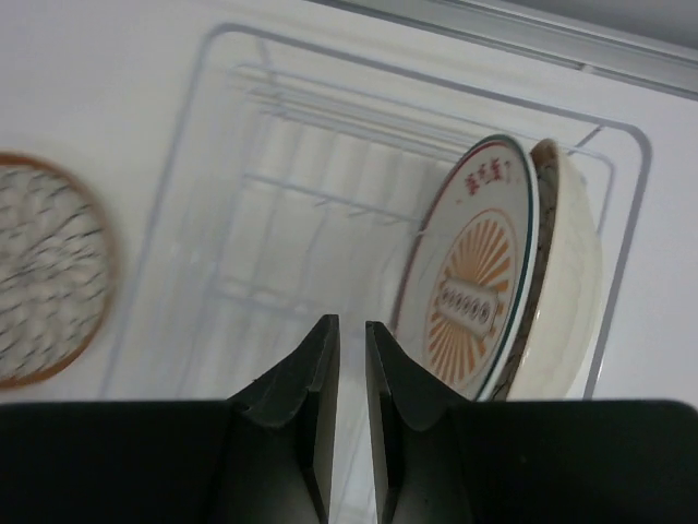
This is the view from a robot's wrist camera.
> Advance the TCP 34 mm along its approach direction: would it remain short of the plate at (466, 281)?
Yep
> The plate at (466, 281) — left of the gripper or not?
Nope
